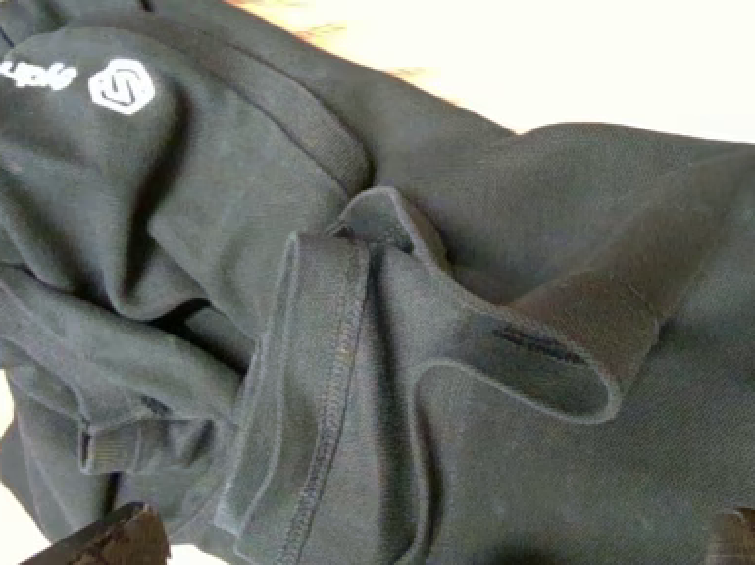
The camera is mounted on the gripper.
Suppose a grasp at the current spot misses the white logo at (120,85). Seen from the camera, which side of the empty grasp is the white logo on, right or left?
Left.

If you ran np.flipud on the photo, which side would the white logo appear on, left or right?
Left.

